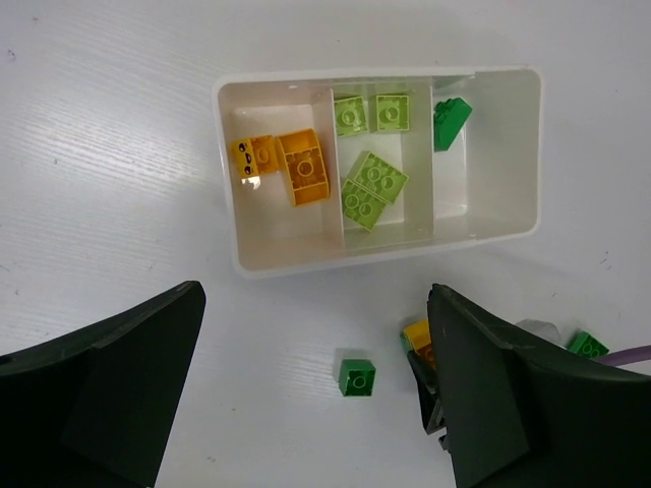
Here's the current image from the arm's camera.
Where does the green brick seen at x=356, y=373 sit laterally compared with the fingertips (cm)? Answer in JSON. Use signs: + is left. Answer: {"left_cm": -3.8}
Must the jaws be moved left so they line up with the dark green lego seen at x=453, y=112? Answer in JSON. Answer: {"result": false}
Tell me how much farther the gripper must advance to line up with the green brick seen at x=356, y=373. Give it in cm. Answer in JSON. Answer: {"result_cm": 8.1}
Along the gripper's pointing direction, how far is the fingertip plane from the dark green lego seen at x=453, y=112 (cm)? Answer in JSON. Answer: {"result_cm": 25.6}
